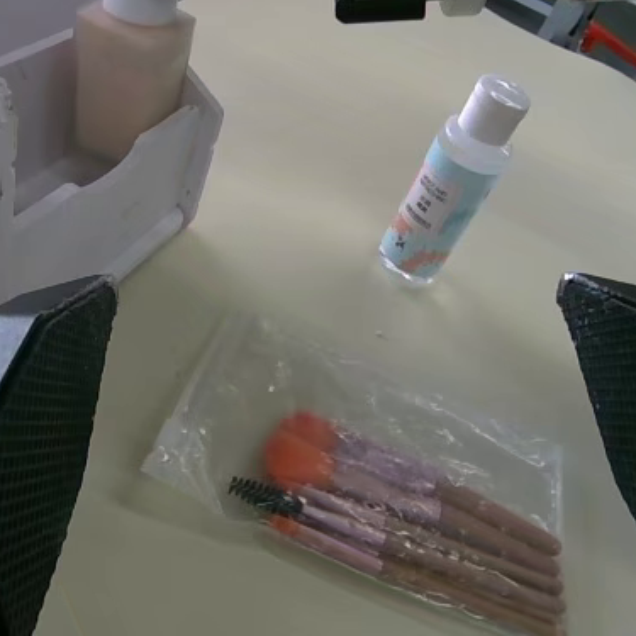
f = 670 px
Query: Would you mind estimating how wide the white cap at pixel <496, 106> is?
Result: 0.021 m
Query: Guess how far the white cap at pixel <496, 106> is from the lens.
Result: 0.263 m
